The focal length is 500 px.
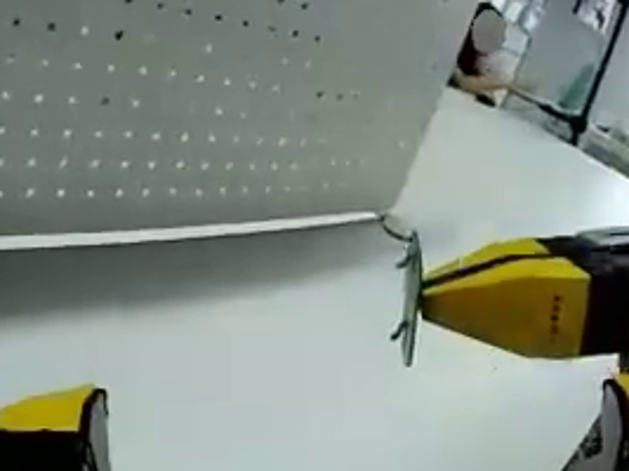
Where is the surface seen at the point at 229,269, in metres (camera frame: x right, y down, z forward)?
(-0.076, 0.032, 0.445)

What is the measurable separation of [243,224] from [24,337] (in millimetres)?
269

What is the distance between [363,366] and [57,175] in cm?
28.1

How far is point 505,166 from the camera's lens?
44.17 inches

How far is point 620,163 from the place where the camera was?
2774mm

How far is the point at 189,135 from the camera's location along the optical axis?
403mm

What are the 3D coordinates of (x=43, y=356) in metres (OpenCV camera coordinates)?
(-0.176, 0.085, 0.287)

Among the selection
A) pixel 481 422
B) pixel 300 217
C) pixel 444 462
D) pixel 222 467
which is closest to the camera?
pixel 222 467

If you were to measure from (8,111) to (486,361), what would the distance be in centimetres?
44.7

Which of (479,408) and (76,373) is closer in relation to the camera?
(76,373)

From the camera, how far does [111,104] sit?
1.128 feet

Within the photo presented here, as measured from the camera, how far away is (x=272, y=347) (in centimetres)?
37.8

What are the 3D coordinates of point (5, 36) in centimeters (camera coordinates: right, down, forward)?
(-20.7, -12.1, 26.5)

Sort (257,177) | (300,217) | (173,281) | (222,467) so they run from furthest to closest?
(300,217), (257,177), (173,281), (222,467)

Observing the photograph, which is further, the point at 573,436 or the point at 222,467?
the point at 573,436

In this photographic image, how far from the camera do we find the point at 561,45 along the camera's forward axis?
4487mm

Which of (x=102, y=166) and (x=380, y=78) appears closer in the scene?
(x=102, y=166)

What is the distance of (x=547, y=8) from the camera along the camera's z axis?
4.493 meters

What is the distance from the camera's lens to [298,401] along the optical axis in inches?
13.29

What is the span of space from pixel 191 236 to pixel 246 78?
0.159m

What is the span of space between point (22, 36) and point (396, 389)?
1.221ft

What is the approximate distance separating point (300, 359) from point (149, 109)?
224 mm

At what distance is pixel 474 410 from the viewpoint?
375mm
